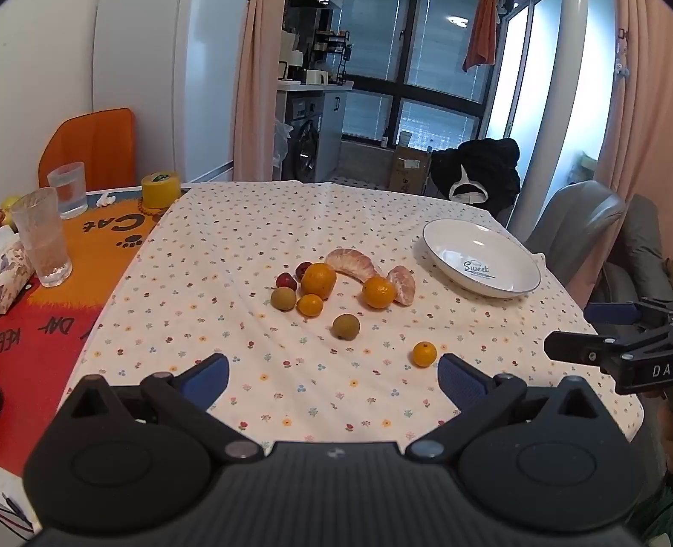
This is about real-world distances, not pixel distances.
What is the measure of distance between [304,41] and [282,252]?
2.823 meters

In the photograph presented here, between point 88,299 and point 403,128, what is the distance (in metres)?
2.956

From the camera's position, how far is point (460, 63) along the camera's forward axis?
2.222 metres

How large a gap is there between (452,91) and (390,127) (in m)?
0.694

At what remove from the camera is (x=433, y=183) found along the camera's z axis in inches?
55.06

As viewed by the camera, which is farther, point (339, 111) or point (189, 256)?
point (339, 111)

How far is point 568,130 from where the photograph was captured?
40.52 inches

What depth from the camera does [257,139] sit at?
128.4cm

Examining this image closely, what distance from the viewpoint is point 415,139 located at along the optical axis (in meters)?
2.752

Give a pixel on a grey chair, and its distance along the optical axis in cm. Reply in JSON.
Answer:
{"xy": [576, 222], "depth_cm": 100.9}

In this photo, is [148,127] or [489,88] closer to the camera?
[148,127]

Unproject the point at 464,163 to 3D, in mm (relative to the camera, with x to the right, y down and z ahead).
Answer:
(572, -496, 1282)

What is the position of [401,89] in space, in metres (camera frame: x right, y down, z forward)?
(0.590, -1.681, 2.508)

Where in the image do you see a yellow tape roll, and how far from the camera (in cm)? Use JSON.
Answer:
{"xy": [161, 190], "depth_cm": 51.1}

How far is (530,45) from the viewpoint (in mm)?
1339

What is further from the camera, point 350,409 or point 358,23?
point 358,23

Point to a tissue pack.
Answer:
(10,271)

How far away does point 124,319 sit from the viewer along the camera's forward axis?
294mm

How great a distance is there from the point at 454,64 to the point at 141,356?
3.052 metres

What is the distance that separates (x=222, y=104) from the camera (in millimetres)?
1049
